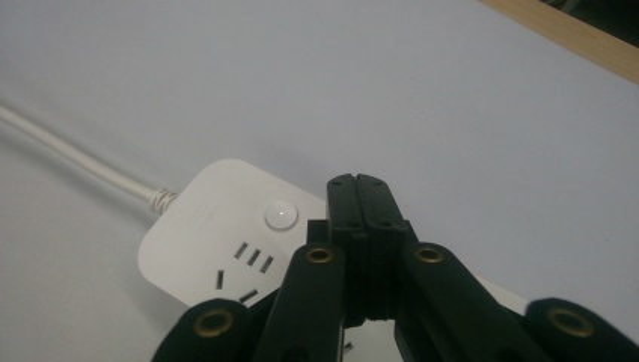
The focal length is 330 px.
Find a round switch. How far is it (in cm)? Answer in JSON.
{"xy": [281, 214], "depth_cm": 14.5}
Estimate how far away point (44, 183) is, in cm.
17.8
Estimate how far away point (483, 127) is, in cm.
22.4
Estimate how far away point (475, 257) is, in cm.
17.7
